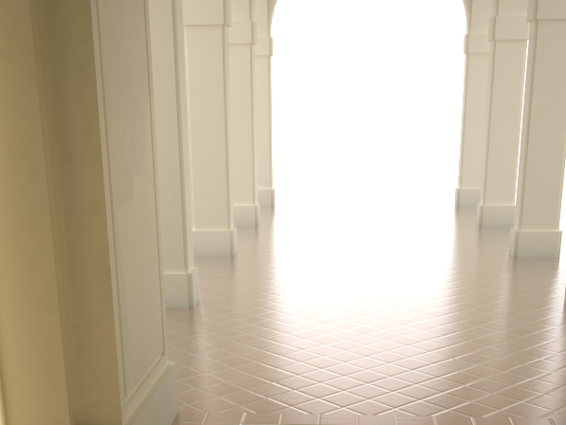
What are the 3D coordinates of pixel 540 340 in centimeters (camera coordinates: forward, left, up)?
(863, -271, -132)

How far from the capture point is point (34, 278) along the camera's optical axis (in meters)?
4.89

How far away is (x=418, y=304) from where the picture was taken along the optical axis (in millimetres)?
10318

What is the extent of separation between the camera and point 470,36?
20862 mm

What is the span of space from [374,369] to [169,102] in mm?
4195

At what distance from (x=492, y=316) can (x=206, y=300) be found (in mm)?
3588

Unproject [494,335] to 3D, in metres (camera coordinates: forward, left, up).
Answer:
(8.83, -2.27, -1.30)

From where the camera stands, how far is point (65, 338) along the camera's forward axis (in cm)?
499

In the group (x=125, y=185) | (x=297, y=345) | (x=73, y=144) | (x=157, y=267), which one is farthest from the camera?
(x=297, y=345)

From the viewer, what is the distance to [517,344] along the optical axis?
8.45 m

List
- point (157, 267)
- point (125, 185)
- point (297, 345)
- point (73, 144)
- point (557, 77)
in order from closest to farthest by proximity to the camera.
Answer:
point (73, 144) < point (125, 185) < point (157, 267) < point (297, 345) < point (557, 77)

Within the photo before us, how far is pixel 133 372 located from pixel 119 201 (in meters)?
1.11

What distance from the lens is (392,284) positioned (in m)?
11.6

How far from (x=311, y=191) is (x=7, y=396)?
21.0 meters

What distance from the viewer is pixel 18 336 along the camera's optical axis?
4938mm

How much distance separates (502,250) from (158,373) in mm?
9531

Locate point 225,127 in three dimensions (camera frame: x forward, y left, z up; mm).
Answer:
(13907, 927, 1318)

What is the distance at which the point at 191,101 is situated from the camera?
13866 millimetres

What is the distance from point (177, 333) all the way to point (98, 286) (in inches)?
163

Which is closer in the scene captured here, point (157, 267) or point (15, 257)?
point (15, 257)

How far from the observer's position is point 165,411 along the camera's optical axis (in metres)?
6.07

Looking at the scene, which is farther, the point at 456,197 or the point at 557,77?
the point at 456,197

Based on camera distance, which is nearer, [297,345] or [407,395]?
[407,395]
